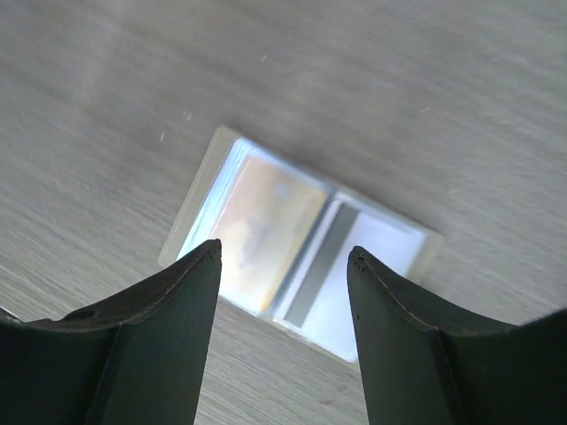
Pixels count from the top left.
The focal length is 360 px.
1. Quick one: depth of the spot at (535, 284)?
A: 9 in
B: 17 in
A: 9 in
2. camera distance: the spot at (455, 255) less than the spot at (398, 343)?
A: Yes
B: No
B: No
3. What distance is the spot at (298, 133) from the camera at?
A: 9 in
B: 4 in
A: 9 in
